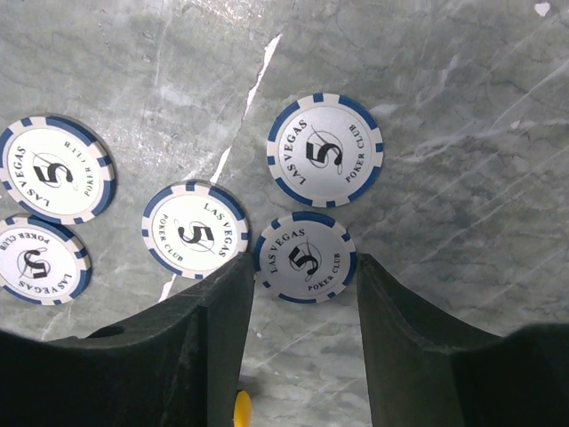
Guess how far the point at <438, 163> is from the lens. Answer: About 13.3 cm
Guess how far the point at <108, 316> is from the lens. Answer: About 17.2 cm
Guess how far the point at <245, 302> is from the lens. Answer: About 13.3 cm
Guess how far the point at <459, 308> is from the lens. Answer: About 15.6 cm
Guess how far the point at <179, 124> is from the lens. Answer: About 13.5 cm
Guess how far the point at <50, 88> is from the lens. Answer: About 13.4 cm
